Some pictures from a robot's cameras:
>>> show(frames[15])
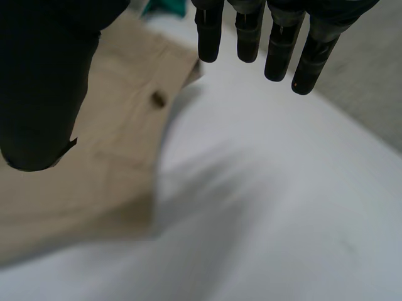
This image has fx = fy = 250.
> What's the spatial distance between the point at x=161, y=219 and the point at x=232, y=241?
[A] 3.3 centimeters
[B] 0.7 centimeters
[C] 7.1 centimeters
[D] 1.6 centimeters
C
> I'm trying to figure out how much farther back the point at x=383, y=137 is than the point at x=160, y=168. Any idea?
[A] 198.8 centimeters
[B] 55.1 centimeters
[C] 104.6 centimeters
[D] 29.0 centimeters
D
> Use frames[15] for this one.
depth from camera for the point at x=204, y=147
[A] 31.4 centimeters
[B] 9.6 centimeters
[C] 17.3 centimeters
A
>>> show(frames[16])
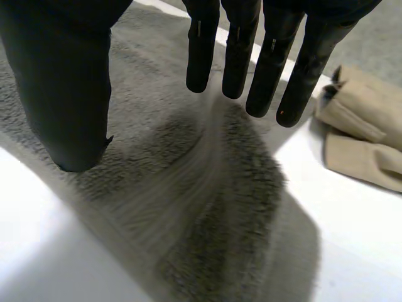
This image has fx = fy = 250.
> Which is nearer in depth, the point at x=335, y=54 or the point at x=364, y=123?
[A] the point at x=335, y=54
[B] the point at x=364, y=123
B
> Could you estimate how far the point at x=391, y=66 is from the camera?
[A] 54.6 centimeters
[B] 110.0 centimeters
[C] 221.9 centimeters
A
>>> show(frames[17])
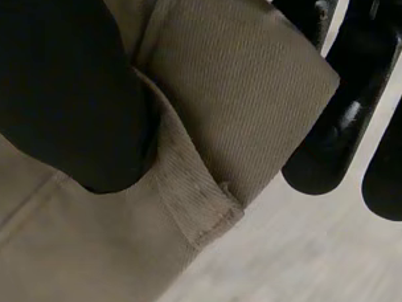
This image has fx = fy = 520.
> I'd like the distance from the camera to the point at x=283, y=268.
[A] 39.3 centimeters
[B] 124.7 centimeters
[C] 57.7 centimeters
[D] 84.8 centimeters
C
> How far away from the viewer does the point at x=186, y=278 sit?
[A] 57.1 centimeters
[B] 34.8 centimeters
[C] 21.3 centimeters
A
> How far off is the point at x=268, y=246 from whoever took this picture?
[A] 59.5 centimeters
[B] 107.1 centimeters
A
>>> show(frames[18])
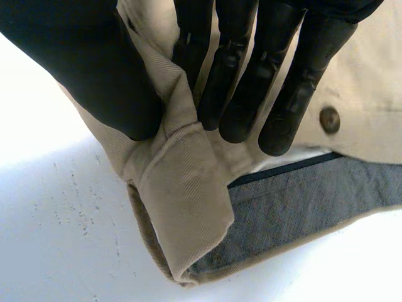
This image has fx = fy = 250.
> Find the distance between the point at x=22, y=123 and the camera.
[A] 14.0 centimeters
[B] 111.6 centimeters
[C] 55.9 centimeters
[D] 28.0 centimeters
A
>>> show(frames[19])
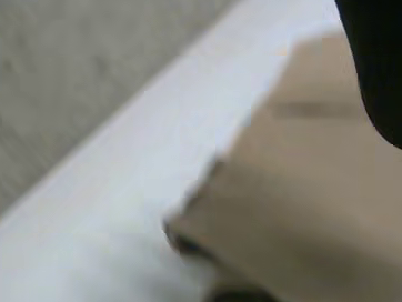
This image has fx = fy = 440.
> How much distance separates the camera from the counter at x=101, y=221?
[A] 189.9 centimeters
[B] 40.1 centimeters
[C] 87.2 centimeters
B
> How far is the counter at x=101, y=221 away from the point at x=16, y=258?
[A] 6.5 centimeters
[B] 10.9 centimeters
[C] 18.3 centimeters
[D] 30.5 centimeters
B
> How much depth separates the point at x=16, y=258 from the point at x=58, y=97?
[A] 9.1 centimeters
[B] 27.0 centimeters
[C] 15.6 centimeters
C
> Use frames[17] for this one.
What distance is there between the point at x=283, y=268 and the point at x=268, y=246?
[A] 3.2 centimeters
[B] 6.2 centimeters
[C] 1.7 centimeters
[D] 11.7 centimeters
A
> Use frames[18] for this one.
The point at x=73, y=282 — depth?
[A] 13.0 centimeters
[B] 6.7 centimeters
A
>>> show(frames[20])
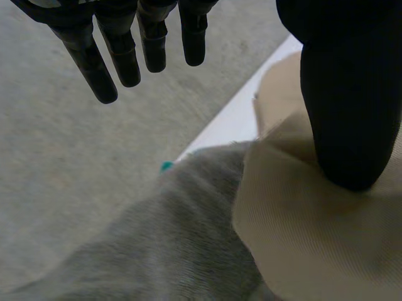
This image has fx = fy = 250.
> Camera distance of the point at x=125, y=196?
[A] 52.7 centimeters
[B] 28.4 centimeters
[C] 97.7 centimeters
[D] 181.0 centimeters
A
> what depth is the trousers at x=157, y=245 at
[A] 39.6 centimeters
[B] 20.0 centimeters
B
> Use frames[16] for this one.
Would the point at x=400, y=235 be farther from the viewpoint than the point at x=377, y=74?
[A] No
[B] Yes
A
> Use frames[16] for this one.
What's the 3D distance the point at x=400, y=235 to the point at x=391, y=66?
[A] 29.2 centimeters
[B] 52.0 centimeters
B
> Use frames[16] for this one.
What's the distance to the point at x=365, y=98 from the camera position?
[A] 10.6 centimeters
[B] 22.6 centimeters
B
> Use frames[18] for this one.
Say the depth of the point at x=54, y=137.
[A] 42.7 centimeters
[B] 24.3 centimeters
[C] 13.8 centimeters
C
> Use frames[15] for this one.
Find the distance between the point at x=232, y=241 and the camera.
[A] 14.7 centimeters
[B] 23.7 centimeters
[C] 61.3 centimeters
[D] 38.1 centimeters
B
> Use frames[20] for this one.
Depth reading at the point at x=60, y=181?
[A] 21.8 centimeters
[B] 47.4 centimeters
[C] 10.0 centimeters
B
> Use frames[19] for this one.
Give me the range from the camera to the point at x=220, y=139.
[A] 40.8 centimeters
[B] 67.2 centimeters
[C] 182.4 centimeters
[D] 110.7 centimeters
A
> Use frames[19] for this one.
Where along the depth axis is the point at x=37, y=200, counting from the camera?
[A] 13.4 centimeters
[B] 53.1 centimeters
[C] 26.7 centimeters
B
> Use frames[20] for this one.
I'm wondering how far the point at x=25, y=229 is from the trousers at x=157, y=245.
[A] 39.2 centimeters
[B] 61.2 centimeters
A
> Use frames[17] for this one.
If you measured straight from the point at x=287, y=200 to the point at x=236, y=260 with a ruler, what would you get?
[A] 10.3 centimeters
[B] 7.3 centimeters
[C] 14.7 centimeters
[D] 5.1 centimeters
A
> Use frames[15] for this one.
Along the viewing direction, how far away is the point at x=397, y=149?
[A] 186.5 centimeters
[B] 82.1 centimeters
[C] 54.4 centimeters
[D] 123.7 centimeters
C
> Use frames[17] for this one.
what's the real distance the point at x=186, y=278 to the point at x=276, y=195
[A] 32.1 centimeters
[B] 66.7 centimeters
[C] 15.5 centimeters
C
